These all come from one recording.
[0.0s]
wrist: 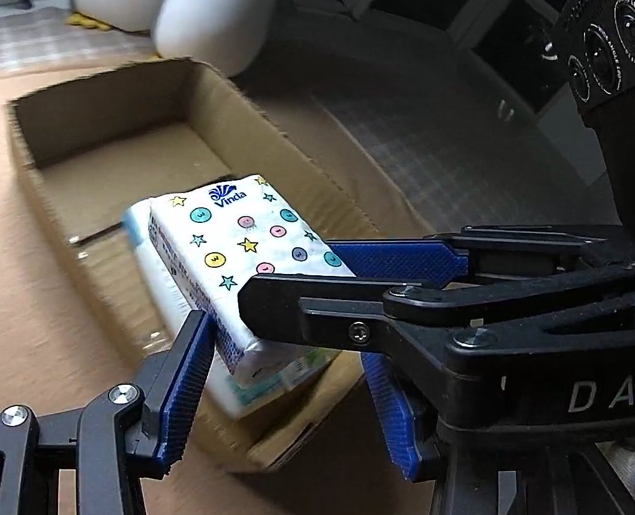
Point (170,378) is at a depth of 0.083 meters.
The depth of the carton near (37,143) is 0.230 meters.
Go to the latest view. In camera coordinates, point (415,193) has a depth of 0.507 meters.
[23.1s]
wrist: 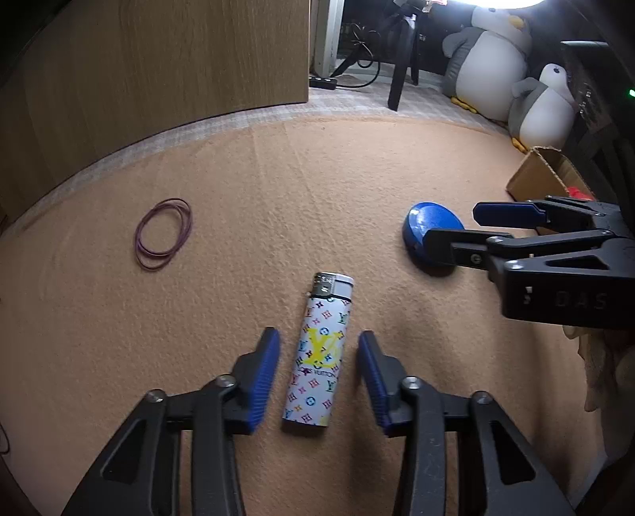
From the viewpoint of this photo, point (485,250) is 0.099 meters away.
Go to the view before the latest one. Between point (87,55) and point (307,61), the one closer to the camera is point (87,55).
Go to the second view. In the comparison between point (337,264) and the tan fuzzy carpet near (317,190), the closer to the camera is point (337,264).
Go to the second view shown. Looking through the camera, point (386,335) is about 0.141 meters away.
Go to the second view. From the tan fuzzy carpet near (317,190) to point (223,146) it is 0.117 meters.
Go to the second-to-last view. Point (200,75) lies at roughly 0.314 meters from the camera.
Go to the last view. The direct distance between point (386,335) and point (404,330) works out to 0.013 meters.
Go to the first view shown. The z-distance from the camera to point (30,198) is 0.219 meters.
